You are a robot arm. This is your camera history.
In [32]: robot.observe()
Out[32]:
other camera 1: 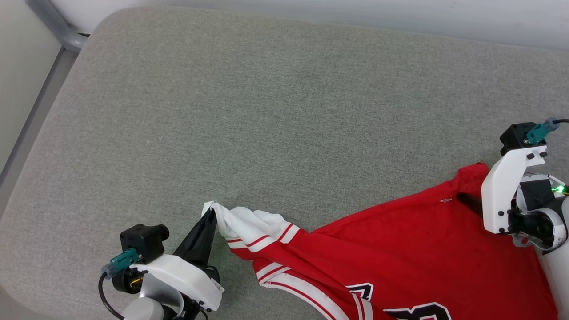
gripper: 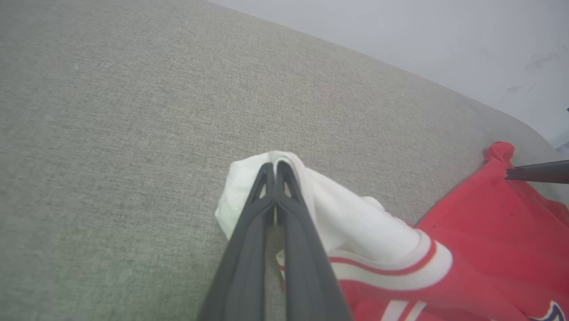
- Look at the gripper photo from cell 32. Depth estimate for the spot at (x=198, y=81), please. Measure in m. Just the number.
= 0.196
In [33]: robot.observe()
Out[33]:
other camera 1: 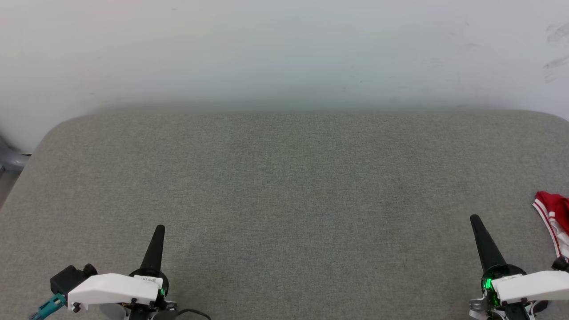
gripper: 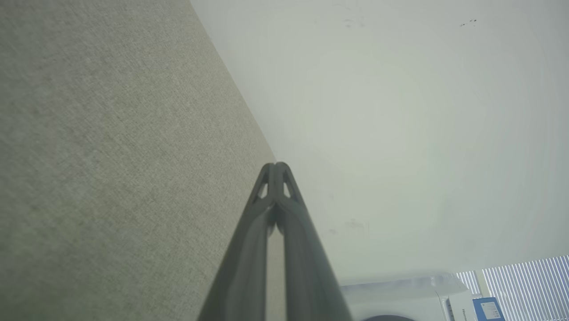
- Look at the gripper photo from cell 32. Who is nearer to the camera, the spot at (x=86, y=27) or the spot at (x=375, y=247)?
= spot at (x=375, y=247)
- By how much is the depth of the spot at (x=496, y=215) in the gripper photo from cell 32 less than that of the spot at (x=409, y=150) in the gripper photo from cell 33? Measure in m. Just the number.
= 0.459
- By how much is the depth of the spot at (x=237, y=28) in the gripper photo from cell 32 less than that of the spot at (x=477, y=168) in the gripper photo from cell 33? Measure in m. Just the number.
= 0.387
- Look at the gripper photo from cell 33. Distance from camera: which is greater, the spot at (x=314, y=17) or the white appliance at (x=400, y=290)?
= white appliance at (x=400, y=290)
